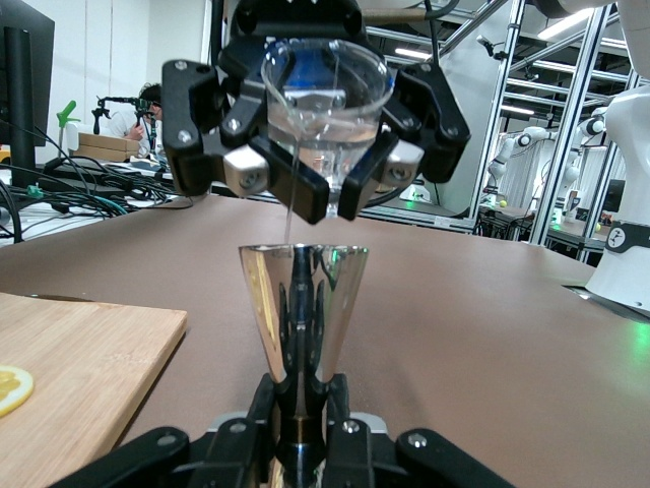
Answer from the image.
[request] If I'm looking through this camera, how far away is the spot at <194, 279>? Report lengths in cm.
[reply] Around 50.5 cm.
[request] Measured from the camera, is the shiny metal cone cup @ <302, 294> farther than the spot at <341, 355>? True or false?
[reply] False.
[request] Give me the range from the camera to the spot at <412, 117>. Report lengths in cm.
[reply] Around 21.2 cm.
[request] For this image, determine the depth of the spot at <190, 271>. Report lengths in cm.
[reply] Around 52.9 cm.
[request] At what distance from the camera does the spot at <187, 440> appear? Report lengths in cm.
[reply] Around 11.3 cm.
